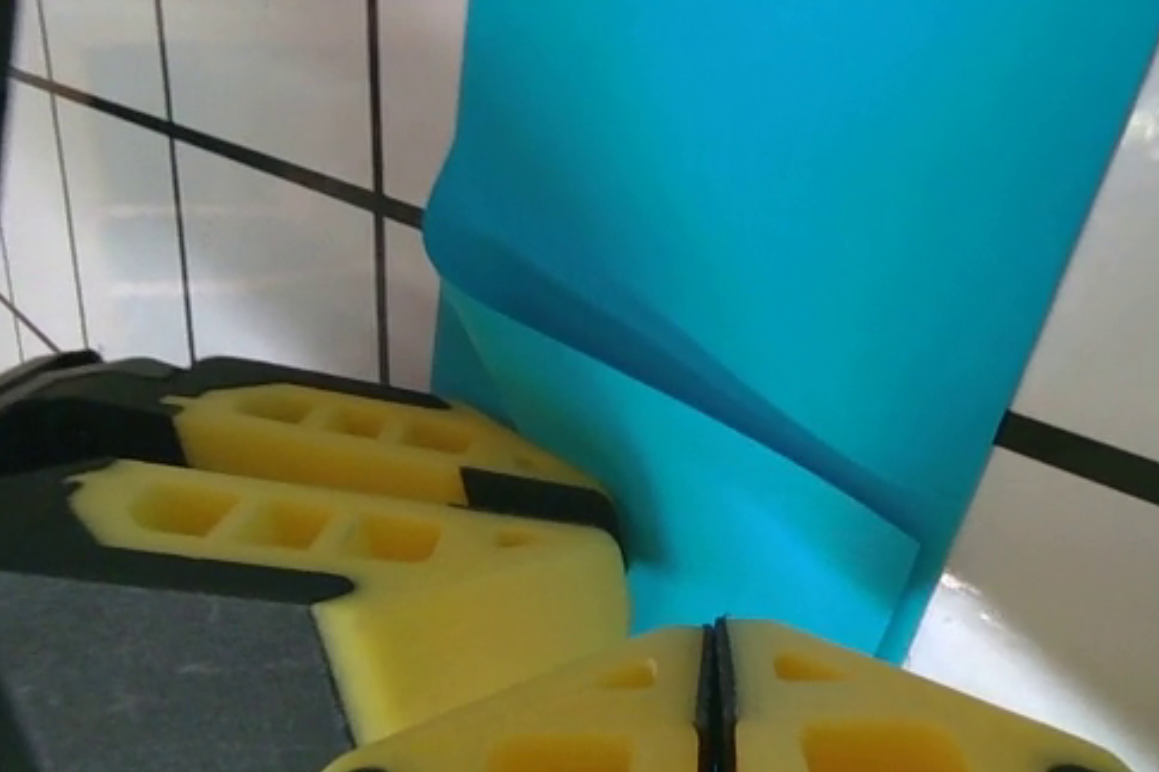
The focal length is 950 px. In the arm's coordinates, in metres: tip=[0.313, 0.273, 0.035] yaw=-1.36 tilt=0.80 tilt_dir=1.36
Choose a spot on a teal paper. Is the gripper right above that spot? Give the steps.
Teal paper: at (823, 3)
Spot straight below the gripper: (848, 595)
Error right in the picture ≈ -0.001 m
Error up in the picture ≈ 0.066 m
Picture right, in the arm's axes = (cos(yaw), sin(yaw)) = (cos(-1.36), sin(-1.36)) = (0.209, -0.978)
Picture up, in the arm's axes = (-sin(yaw), cos(yaw)) = (0.978, 0.209)
Move = error right · picture right + error up · picture up = -0.001 · (0.209, -0.978) + 0.066 · (0.978, 0.209) = (0.064, 0.015) m
Goal = tip + move = (0.313, 0.273) + (0.064, 0.015) = (0.377, 0.288) m
Length of the move = √(0.064² + 0.015²) = 0.066 m
Lined up (within 0.02 m)? 0.066 ≥ 0.02, so no
